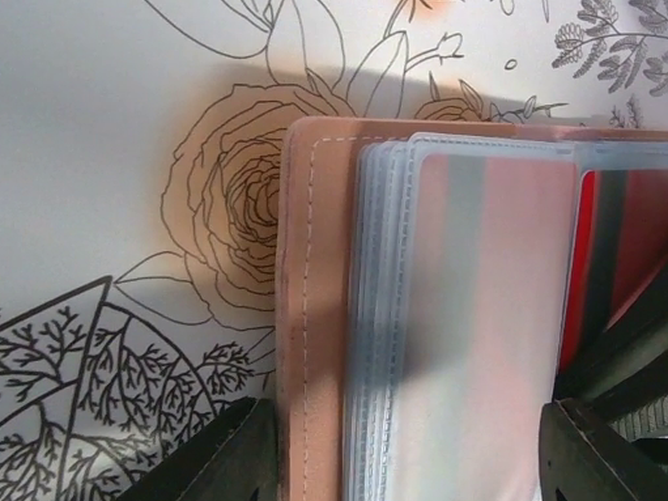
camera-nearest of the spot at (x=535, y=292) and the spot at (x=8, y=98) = spot at (x=8, y=98)
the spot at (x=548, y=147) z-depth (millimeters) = 110
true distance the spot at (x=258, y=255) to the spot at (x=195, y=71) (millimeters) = 30
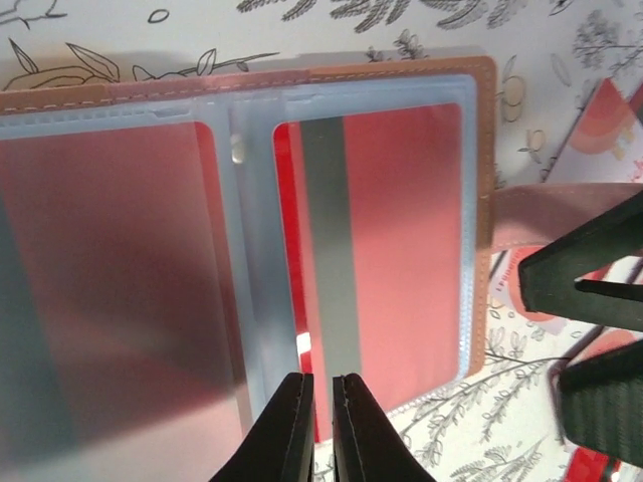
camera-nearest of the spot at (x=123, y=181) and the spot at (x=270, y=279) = spot at (x=123, y=181)
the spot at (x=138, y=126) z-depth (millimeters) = 77
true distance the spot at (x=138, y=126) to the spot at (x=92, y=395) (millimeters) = 53
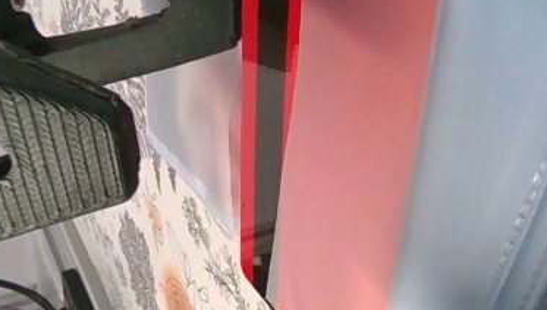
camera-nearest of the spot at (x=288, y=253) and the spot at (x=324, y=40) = spot at (x=324, y=40)
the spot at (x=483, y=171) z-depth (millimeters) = 79
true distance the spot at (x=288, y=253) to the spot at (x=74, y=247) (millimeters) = 378
